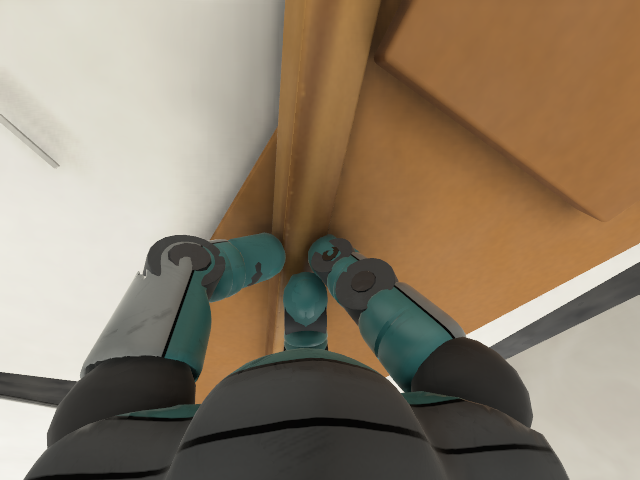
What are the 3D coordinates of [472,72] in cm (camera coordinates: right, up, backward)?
(4.9, 5.3, -7.2)

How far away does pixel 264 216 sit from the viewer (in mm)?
117

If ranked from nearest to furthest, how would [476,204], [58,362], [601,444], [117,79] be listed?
[117,79] < [476,204] < [58,362] < [601,444]

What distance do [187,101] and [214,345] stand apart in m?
0.173

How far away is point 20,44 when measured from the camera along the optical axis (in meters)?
0.083

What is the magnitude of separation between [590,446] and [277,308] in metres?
2.269

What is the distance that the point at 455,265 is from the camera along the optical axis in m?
0.146

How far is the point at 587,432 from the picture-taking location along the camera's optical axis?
4.344 ft

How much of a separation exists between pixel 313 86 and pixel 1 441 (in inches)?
24.20

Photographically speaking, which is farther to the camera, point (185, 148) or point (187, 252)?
point (185, 148)

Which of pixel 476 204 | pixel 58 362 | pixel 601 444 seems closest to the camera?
pixel 476 204

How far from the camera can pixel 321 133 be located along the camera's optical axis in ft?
0.280

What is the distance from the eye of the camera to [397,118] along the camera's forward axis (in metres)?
0.093

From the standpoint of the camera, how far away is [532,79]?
7.4 cm

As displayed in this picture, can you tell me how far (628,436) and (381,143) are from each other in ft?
7.392

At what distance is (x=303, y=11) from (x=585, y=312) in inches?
13.18

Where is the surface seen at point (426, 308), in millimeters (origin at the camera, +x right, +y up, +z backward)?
(30, -20, -65)

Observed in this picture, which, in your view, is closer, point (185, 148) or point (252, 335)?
point (185, 148)

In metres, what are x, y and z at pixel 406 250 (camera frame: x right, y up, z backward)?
(0.052, -0.006, -0.136)

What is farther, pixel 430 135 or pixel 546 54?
pixel 430 135

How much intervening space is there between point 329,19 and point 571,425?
7.727 ft

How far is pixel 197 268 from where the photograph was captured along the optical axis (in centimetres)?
7.2

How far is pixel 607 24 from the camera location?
2.63 inches
